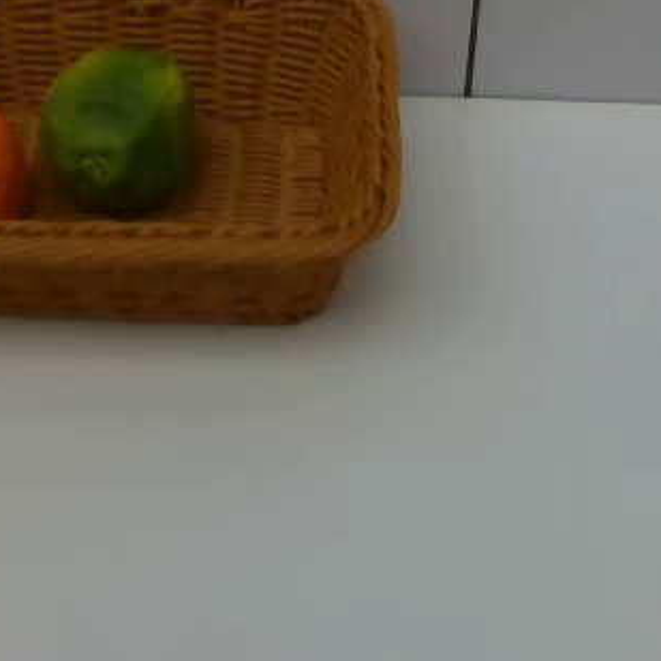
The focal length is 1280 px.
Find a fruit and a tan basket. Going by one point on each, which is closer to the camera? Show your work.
Fruit: at (118, 127), depth ≈ 54.4 cm
Tan basket: at (289, 65), depth ≈ 63.5 cm
Comparison: 54.4 < 63.5
Closer: fruit
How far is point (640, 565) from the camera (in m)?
0.473
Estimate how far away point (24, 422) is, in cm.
51.8
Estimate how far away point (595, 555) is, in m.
0.476
